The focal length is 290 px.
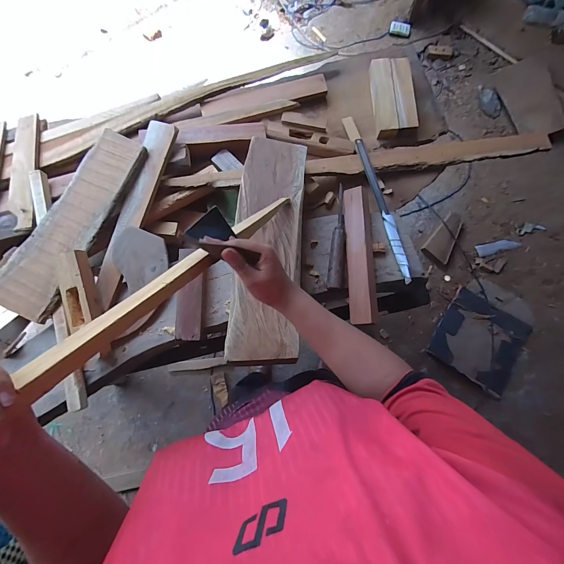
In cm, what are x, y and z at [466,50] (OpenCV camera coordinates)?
(103.2, -129.4, 163.0)

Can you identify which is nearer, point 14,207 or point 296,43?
point 14,207

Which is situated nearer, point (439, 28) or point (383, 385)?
point (383, 385)

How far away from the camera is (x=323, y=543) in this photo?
0.561ft

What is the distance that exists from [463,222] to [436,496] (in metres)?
1.538

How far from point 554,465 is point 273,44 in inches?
98.54

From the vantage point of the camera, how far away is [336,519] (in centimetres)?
18.0

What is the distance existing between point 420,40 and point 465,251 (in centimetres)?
119.4

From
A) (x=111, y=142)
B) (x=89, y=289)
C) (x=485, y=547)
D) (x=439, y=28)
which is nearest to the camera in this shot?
(x=485, y=547)

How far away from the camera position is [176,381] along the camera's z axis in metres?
1.274

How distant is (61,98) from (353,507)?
2.424 meters

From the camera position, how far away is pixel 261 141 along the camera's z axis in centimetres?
62.0

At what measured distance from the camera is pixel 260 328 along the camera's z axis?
1.708 ft

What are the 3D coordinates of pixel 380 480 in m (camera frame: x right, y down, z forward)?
(0.065, 0.130, 0.191)

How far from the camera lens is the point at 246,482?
0.227 metres

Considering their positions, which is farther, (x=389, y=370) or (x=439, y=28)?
(x=439, y=28)

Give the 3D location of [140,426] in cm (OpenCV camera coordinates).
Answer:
(-61.2, 62.4, 125.8)

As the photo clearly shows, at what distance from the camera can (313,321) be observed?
1.214 ft

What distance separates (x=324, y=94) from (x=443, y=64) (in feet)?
4.508

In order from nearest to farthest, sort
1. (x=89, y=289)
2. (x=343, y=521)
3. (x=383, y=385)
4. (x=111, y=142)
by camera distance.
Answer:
1. (x=343, y=521)
2. (x=383, y=385)
3. (x=89, y=289)
4. (x=111, y=142)

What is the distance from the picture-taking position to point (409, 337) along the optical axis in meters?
1.339

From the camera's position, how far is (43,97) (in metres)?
1.752

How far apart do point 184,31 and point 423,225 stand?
178.4cm
